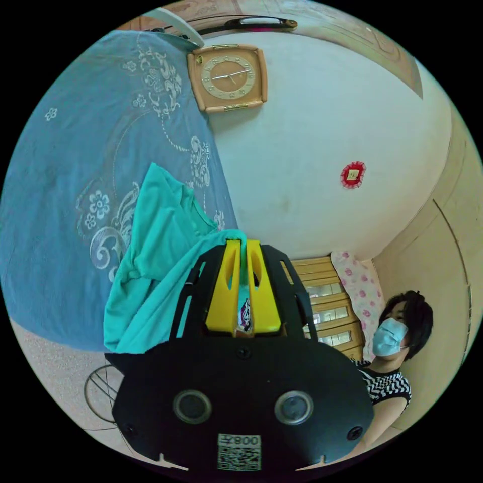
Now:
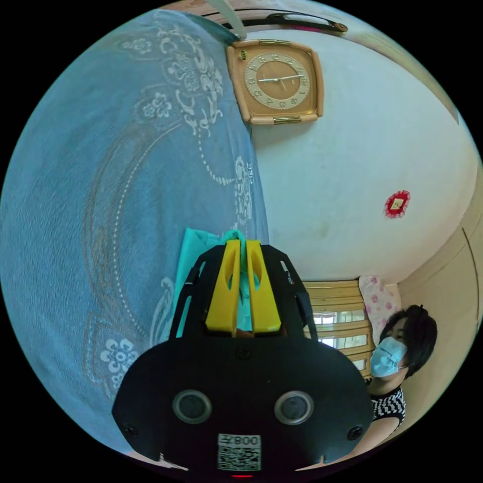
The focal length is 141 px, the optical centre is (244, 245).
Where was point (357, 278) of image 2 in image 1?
[329, 254]
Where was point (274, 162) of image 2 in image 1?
[231, 144]
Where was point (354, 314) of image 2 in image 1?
[331, 288]
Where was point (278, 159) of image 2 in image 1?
[234, 141]
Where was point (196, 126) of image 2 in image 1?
[160, 112]
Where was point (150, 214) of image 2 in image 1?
[133, 147]
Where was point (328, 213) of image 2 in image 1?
[286, 187]
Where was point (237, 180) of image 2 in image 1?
[192, 151]
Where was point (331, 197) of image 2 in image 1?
[286, 172]
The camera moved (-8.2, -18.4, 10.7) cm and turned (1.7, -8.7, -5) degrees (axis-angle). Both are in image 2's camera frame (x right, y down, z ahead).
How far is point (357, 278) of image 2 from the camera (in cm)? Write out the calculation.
Match in image 1: (329, 254)
Lens distortion: too large to triangulate
Depth by eye ≈ 191.6 cm
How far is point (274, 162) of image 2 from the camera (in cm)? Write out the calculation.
Match in image 1: (231, 144)
Lens distortion: too large to triangulate
Depth by eye ≈ 75.5 cm
